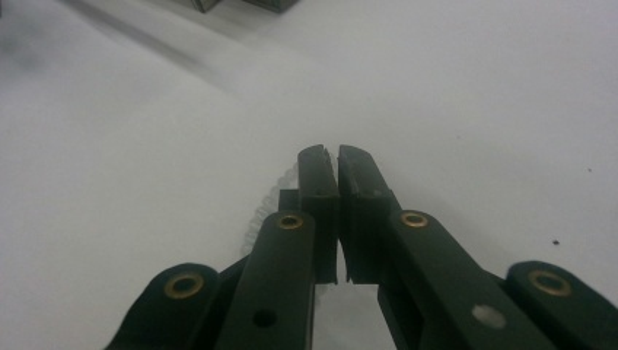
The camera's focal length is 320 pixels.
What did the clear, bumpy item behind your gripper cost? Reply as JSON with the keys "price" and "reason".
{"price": null, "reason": "I can't tell what it cost from a photo."}
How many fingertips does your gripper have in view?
Two fingertips.
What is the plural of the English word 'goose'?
The plural of 'goose' is 'geese'.
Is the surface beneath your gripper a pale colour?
Yes, the surface is pale, a whitish grey.
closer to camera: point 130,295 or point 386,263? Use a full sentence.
Of point 130,295 and point 386,263, the shallower in depth is point 386,263.
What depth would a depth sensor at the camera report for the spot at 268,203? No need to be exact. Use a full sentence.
The spot at 268,203 has a depth from the camera of 15 cm.
